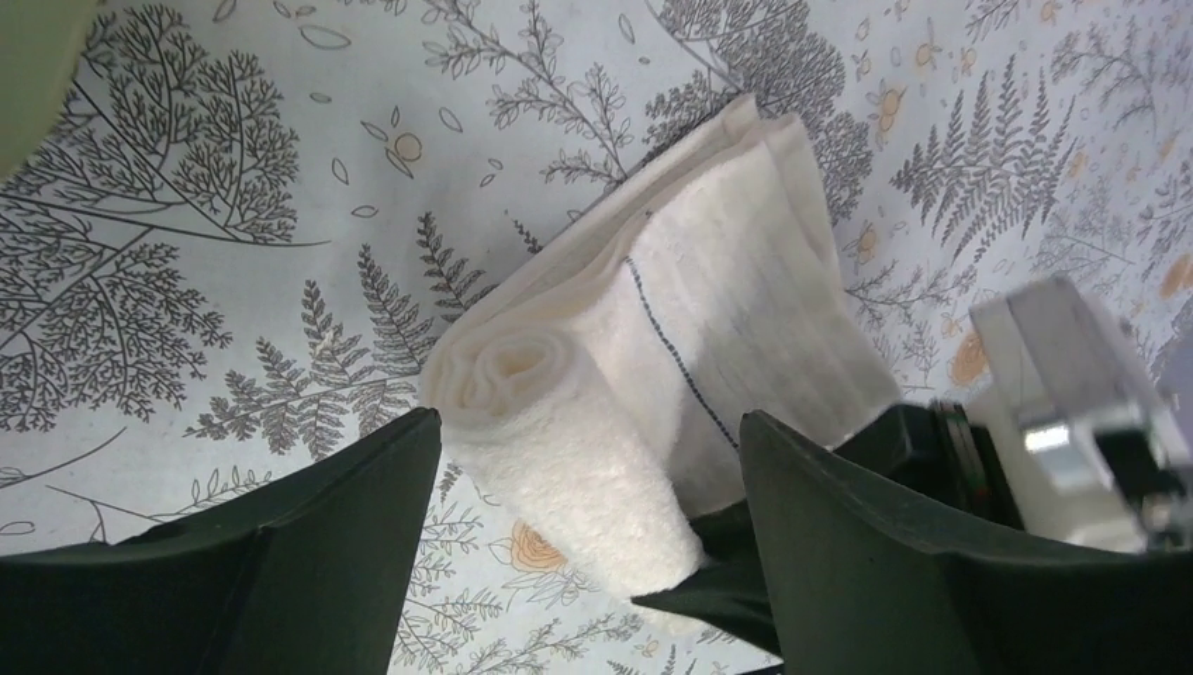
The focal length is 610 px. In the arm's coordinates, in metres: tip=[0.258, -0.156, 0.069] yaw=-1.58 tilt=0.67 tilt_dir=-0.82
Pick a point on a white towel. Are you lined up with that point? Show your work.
White towel: at (668, 326)
Going straight down, the gripper lands at: (561, 396)
Gap right in the picture ≈ 0.064 m
Gap up in the picture ≈ -0.008 m (measured parallel to the ground, though from here the point appears above the landing spot)
Picture right, in the arm's axes = (cos(yaw), sin(yaw)) = (cos(-1.58), sin(-1.58)) = (-0.009, -1.000)
Picture up, in the arm's axes = (-sin(yaw), cos(yaw)) = (1.000, -0.009)
Move = gap right × picture right + gap up × picture up = 0.064 × (-0.009, -1.000) + (-0.008) × (1.000, -0.009) = (-0.009, -0.064) m
Target = tip + move = (0.258, -0.156) + (-0.009, -0.064) = (0.249, -0.220) m
Distance to move = √((-0.009)² + (-0.064)²) = 0.065 m
Lined up (within 0.02 m)? 0.065 ≥ 0.02, so no
